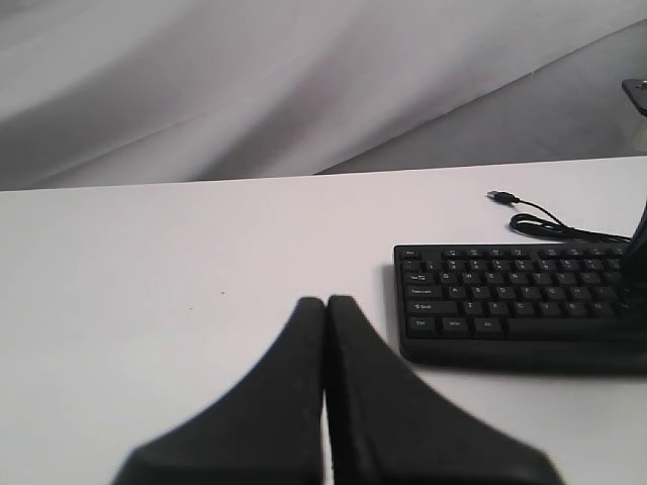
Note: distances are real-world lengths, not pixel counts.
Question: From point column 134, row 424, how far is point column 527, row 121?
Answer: Roughly 756 millimeters.

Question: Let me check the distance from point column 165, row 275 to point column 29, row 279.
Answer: Looks like 133 millimeters.

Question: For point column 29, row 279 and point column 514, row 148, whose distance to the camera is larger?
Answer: Farther: point column 514, row 148

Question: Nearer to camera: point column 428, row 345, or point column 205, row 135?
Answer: The nearer one is point column 428, row 345.

